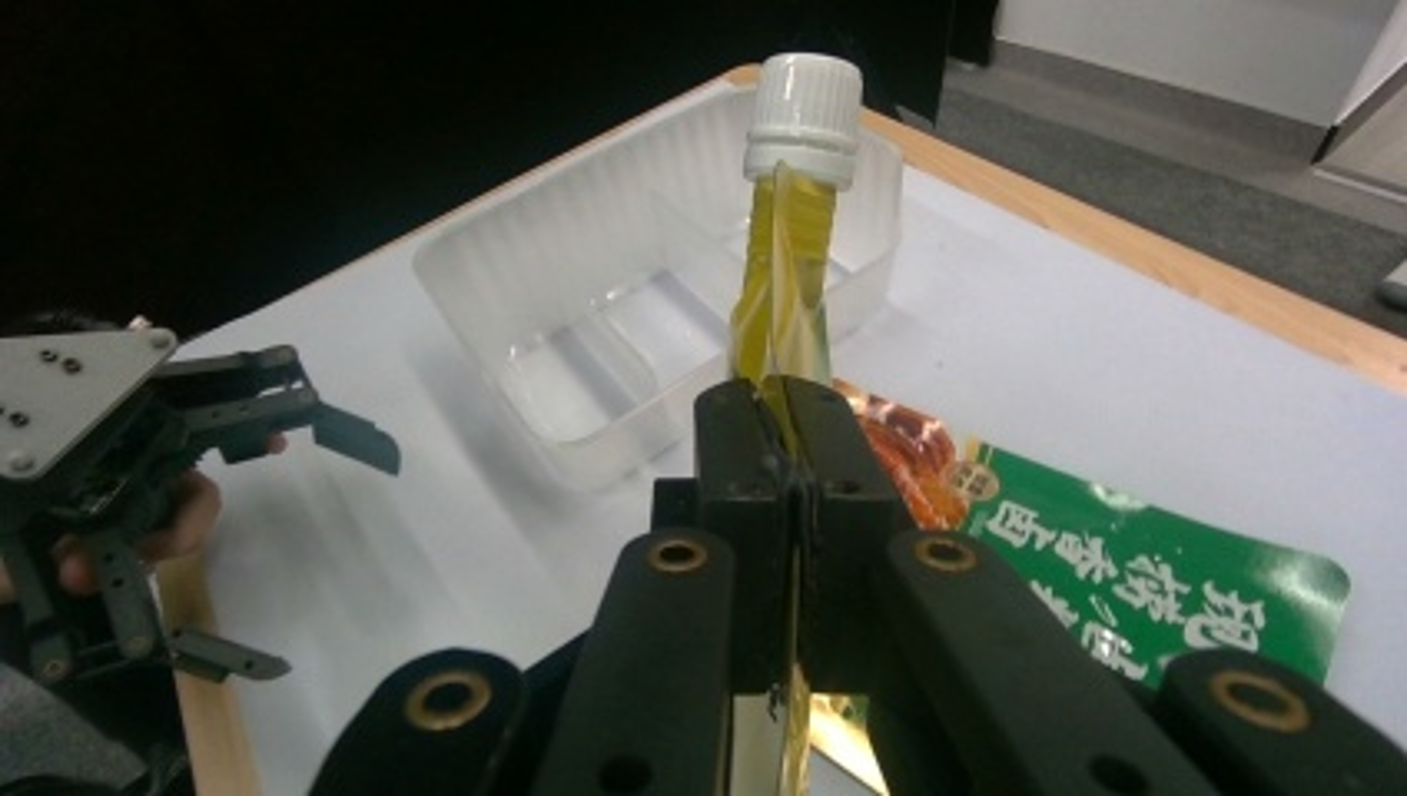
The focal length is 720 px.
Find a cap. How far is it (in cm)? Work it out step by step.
Position in the image: (804, 134)
Edges: (799, 166), (812, 54)
Span in pixels = sqrt((812 - 799)^2 + (166 - 54)^2) = 113 px
True span ≈ 2.2 cm
Depth = focal length * true span / span in pixels = 720 * 2.2 / 113 = 14.0 cm
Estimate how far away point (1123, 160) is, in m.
1.52
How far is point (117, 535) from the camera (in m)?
0.26
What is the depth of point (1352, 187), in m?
1.36
